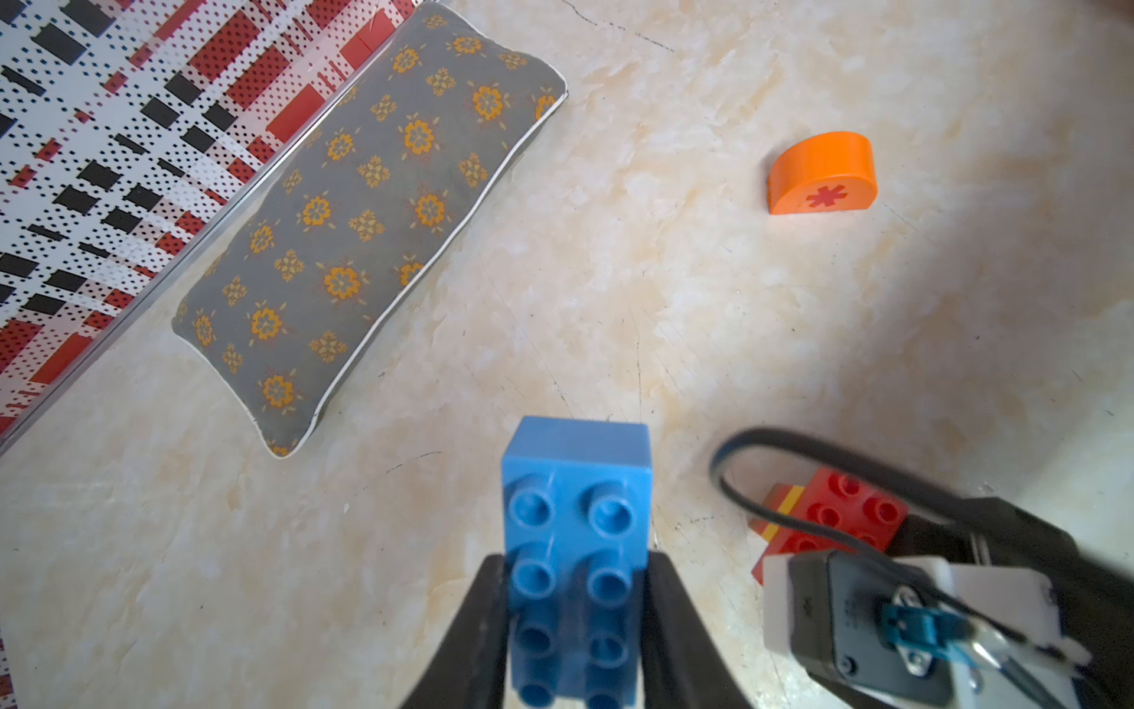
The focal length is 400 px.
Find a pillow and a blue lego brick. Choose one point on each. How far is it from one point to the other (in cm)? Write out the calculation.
Pillow: pixel (384, 183), depth ~ 31.1 cm
Blue lego brick: pixel (576, 468), depth ~ 8.0 cm
Gap across the image ~ 20.7 cm
Depth gap = 31.1 - 8.0 = 23.1 cm
Total distance = sqrt(gap across the image**2 + depth gap**2) = sqrt(20.7**2 + 23.1**2) = 31.0 cm
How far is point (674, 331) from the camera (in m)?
0.29
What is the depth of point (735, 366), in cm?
27.3
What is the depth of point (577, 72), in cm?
36.3
